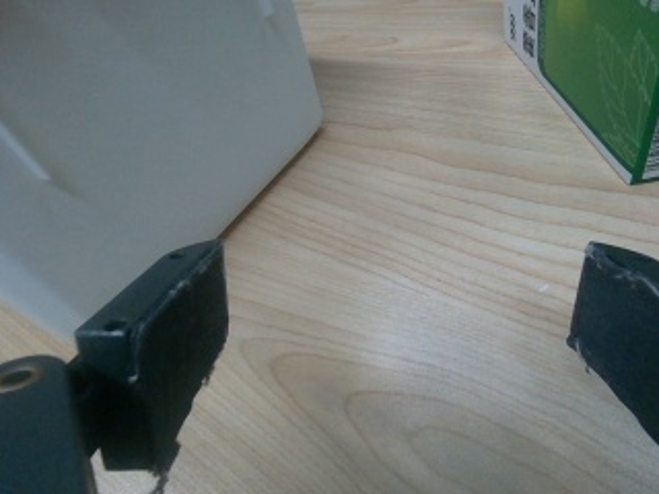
Query: Let me know the depth of pixel column 361, row 29.
1: 9.8 centimeters 2: 32.0 centimeters 3: 5.4 centimeters 4: 17.7 centimeters
Result: 2
Query: How far is it from pixel column 314, row 213 over to pixel column 412, row 196?
1: 2.6 centimeters 2: 4.3 centimeters 3: 7.2 centimeters 4: 1.6 centimeters
Result: 2
Query: Pixel column 412, row 196: more than 8.5 centimeters from the lens or not?
1: Yes 2: No
Result: 1
Query: Find the distance between pixel column 204, row 130 and the camera.
1: 17.3 centimeters 2: 35.5 centimeters 3: 72.8 centimeters 4: 149.0 centimeters
Result: 1
Query: If I'm looking through this camera, how far away is pixel column 470, row 64?
1: 50.7 centimeters 2: 25.0 centimeters 3: 102.9 centimeters
Result: 2
Query: what is distance between pixel column 470, row 64 and pixel column 204, row 291
1: 22.5 centimeters 2: 37.9 centimeters
Result: 1
